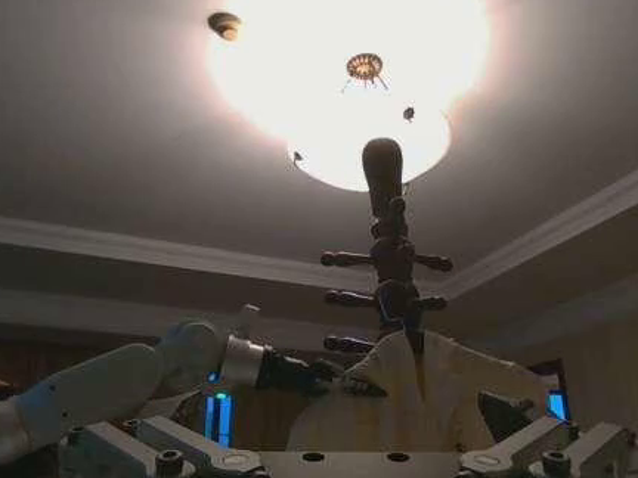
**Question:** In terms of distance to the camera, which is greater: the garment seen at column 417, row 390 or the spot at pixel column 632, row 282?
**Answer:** The spot at pixel column 632, row 282

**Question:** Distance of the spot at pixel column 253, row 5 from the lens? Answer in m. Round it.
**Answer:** 2.0 metres

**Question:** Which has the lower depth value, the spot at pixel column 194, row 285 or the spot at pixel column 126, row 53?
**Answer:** The spot at pixel column 126, row 53

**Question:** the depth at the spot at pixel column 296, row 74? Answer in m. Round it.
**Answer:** 2.3 metres

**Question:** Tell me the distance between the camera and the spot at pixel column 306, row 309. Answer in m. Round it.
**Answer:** 4.6 metres

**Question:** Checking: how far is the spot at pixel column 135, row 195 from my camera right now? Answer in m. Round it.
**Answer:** 3.1 metres

